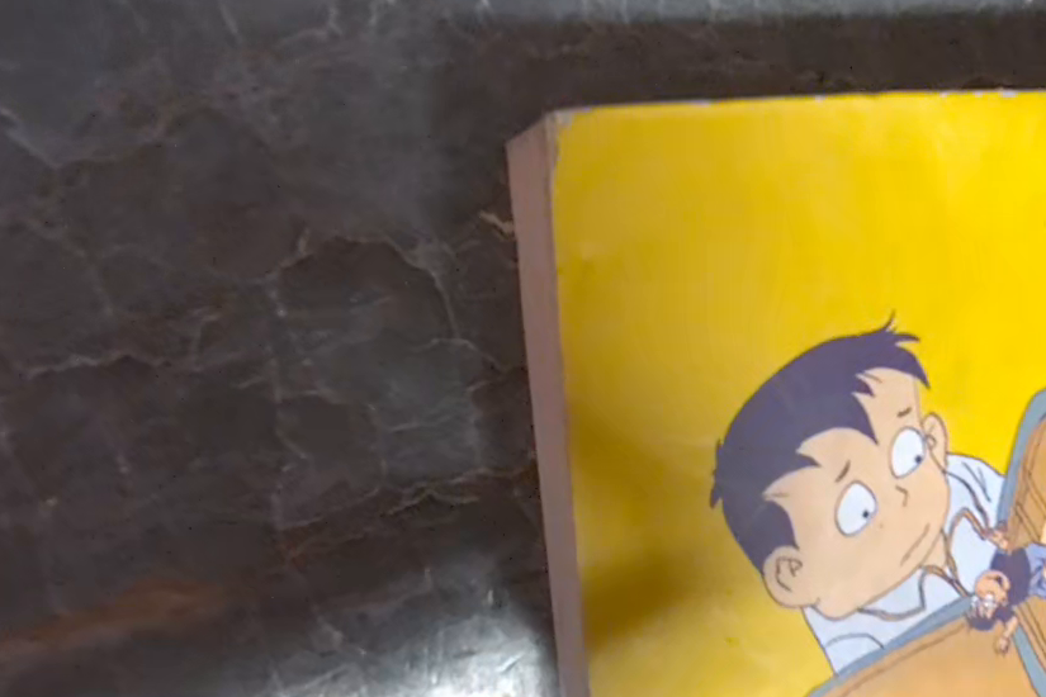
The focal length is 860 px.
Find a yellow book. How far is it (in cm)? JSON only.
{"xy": [1023, 480], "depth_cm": 14.2}
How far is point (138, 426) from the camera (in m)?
0.115
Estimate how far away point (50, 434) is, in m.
0.112
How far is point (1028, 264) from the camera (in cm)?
13.3
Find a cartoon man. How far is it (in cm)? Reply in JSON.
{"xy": [855, 507], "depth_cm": 13.2}
